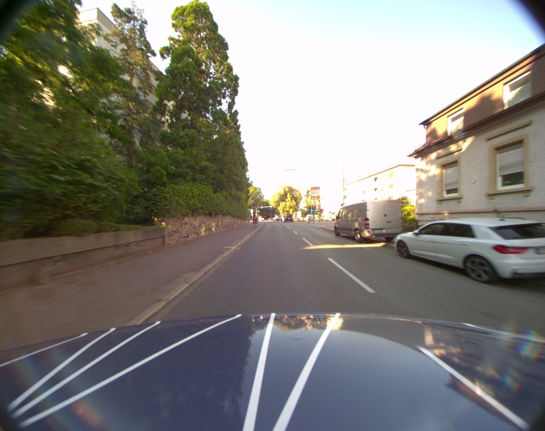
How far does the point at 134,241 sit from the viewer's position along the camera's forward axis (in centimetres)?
668

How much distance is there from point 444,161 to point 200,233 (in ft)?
51.3

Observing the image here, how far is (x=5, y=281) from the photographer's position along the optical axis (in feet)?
11.6

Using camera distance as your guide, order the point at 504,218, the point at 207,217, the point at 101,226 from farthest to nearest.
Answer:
the point at 207,217
the point at 504,218
the point at 101,226

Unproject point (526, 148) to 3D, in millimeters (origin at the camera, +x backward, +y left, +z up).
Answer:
(-7661, -10134, 2744)

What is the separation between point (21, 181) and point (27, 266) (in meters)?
1.69

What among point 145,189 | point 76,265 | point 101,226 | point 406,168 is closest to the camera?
point 76,265

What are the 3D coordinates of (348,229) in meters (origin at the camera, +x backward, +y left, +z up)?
(-12.17, -4.76, -0.72)

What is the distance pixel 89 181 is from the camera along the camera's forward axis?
4725 millimetres

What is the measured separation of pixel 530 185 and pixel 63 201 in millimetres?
15157

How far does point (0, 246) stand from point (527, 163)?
53.4 ft

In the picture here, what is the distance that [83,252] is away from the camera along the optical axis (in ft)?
16.1

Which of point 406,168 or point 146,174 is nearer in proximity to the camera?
point 146,174

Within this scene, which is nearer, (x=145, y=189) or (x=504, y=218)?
(x=504, y=218)

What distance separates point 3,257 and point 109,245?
7.17ft

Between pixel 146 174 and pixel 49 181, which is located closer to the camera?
pixel 49 181

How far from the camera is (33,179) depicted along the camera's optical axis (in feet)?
12.6

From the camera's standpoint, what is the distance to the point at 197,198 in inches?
459

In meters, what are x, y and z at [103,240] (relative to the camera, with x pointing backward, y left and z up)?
(-5.49, 4.86, -0.65)

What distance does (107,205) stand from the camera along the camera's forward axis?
537 cm

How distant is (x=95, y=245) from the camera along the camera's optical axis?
5.24 metres

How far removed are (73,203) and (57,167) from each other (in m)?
0.87

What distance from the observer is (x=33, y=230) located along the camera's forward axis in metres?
4.10
